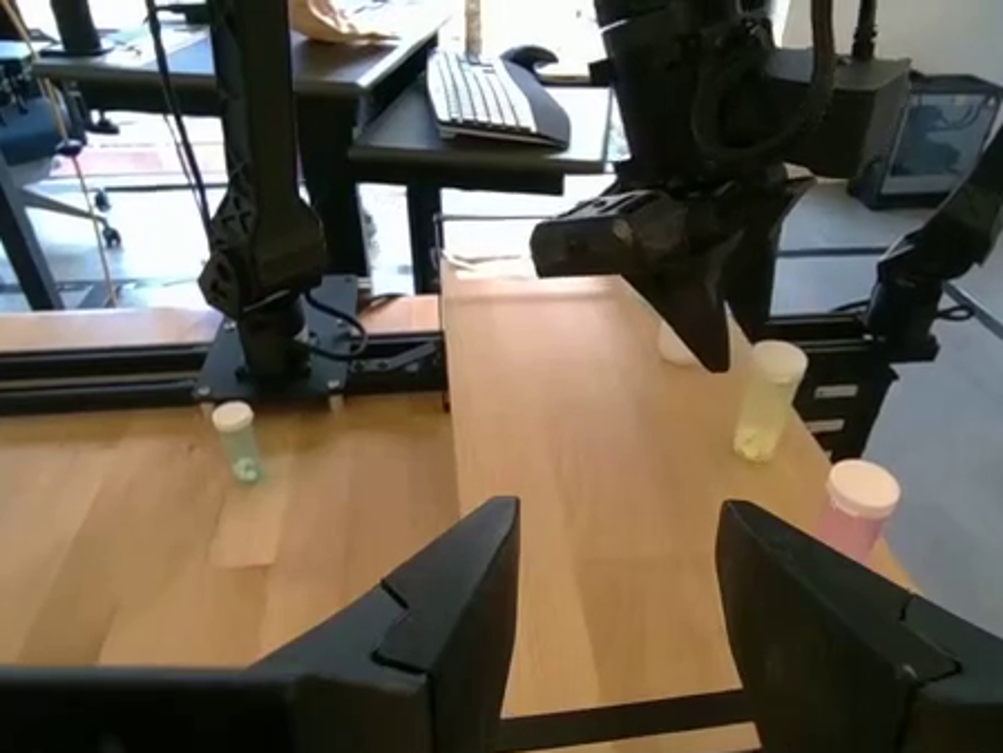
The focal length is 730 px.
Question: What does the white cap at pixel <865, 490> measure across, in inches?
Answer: Roughly 1 in.

